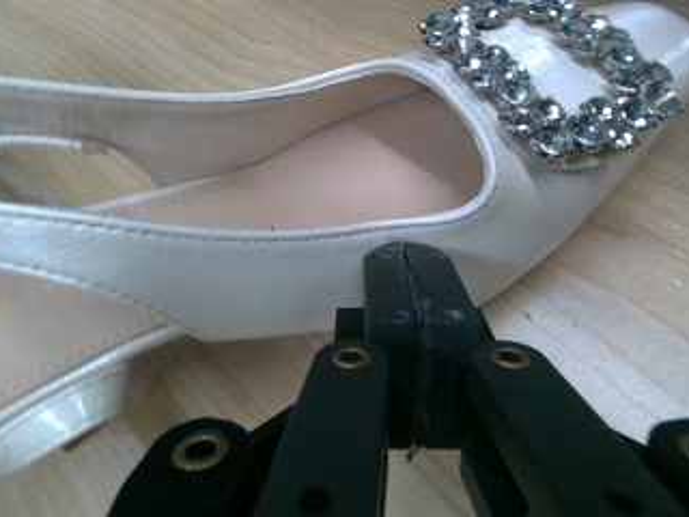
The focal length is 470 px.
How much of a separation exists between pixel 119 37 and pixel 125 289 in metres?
0.200

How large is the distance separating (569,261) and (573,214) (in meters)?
0.014

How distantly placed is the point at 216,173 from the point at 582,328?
117mm

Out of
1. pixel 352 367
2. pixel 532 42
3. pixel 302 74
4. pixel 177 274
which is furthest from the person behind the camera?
pixel 302 74

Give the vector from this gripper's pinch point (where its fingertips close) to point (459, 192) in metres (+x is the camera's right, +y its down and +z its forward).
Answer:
(0.019, -0.025, 0.019)

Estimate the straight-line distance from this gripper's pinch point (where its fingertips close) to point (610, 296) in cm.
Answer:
5.6

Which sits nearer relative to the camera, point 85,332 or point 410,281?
point 410,281

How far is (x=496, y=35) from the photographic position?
11.2 centimetres

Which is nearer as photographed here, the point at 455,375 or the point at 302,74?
the point at 455,375

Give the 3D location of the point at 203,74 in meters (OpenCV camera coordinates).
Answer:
(-0.061, -0.080, 0.204)

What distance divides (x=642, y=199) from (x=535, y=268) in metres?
0.035

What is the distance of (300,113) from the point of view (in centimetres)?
13.5

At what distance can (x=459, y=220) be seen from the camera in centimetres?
9.3

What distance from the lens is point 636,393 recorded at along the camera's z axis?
0.107m

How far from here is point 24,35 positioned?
0.265 m

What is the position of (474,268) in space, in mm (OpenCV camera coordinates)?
(28, 2, 100)

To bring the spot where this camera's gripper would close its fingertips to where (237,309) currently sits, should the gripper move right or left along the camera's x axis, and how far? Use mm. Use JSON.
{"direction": "left", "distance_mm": 36}

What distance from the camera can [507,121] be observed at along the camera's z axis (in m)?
0.092

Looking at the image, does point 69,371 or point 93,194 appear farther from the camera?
point 93,194

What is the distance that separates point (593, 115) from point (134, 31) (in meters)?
0.221

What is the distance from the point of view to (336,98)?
0.134 m

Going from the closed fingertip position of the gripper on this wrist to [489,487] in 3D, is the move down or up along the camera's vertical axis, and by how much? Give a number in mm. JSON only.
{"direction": "down", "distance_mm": 26}

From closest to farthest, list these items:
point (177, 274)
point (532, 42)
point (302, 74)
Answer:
point (177, 274), point (532, 42), point (302, 74)

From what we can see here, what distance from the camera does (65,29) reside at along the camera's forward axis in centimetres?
25.5

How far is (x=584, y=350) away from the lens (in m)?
0.115

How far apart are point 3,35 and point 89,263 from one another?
0.270 m

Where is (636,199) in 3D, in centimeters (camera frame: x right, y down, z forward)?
(8.1, -1.6, 12.6)
